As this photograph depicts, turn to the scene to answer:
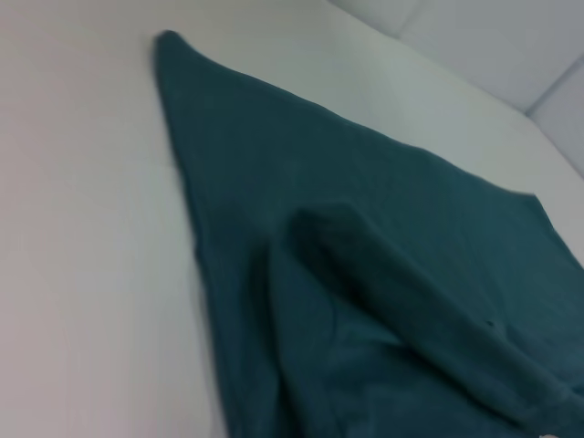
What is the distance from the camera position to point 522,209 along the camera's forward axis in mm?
665

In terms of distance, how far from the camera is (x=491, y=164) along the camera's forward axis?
0.744 meters

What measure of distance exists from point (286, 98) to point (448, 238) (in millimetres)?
193

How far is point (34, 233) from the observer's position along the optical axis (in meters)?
0.254

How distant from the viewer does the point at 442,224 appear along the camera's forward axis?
0.509 m

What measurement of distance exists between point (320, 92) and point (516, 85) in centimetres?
65.8

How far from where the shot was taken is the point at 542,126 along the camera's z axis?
1.108m

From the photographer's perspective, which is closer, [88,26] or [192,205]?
[192,205]

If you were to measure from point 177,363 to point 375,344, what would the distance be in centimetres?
12.8

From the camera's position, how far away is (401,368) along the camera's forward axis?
326 millimetres

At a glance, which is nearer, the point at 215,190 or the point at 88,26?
the point at 215,190

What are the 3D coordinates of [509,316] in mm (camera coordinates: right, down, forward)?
(181, 75, 453)

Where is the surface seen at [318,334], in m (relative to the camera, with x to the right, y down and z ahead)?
(0.018, 0.061, 0.304)

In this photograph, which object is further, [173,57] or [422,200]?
[422,200]

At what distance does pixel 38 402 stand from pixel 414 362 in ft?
0.704

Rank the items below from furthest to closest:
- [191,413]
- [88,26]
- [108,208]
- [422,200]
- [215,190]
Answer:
1. [422,200]
2. [88,26]
3. [215,190]
4. [108,208]
5. [191,413]

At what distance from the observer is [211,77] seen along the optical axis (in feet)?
1.478

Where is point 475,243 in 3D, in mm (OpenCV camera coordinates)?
(177, 19, 520)

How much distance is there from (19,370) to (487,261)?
0.411 m

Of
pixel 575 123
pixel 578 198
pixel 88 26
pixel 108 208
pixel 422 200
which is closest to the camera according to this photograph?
pixel 108 208

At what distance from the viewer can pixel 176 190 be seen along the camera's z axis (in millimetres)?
331

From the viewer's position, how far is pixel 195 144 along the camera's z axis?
0.371 meters

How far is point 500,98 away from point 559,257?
1.841ft
